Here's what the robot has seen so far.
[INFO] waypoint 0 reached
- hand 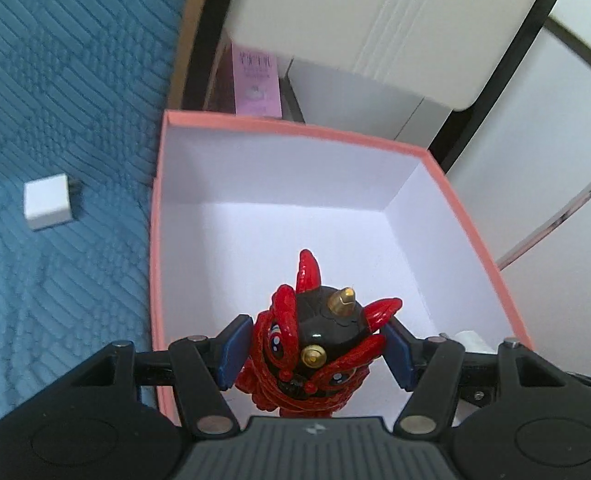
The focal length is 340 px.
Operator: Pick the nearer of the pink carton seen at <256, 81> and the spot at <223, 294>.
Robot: spot at <223, 294>
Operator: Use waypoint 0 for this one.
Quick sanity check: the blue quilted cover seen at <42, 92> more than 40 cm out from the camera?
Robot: No.
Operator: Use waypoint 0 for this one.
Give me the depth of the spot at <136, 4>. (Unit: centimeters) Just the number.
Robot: 20.3
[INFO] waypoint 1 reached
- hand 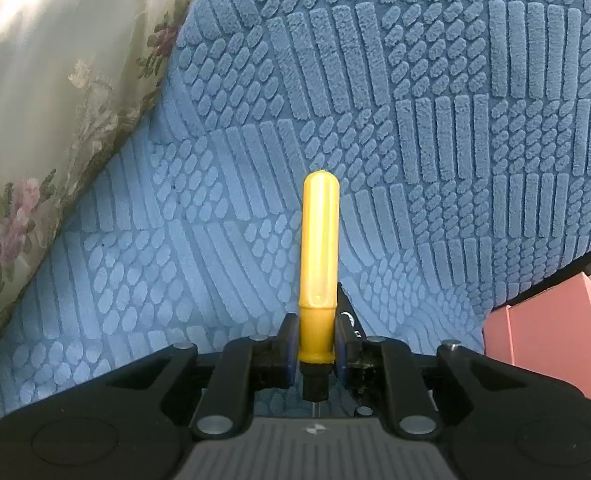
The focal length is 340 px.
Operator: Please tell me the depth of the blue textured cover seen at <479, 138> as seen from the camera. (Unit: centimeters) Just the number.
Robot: 19.2
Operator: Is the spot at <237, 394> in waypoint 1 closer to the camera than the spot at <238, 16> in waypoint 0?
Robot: Yes.
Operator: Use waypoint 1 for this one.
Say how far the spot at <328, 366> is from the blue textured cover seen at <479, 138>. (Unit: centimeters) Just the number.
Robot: 16.8
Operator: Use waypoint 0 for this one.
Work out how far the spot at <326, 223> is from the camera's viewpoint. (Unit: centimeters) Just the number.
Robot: 39.8
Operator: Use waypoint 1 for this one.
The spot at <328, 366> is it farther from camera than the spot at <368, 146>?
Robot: No.
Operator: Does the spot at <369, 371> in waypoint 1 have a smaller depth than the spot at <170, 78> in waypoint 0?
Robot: Yes.
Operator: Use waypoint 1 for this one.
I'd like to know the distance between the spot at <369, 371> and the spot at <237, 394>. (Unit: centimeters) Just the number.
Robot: 4.4
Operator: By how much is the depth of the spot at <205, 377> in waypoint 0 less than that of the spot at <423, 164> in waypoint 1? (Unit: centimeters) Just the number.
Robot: 13.6
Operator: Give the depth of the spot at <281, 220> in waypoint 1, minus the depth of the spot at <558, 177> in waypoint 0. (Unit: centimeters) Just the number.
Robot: -3.9
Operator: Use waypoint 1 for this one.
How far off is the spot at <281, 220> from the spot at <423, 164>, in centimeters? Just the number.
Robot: 10.6
